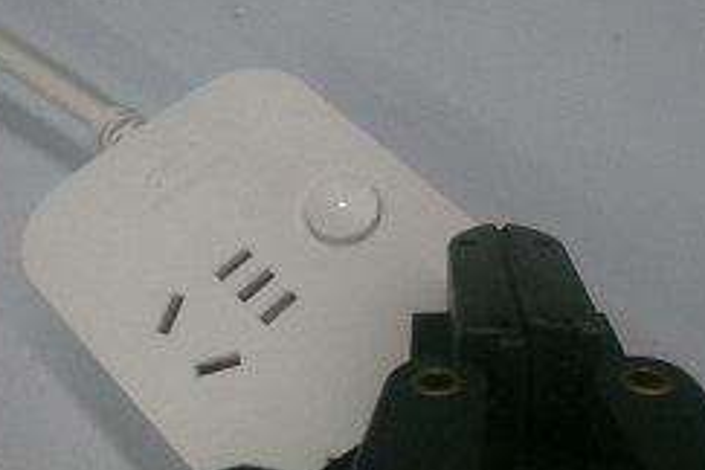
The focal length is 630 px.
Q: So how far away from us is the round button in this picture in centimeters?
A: ~12.4 centimetres.
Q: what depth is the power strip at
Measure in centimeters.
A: ~11.9 centimetres.
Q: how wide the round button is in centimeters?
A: ~1.4 centimetres.
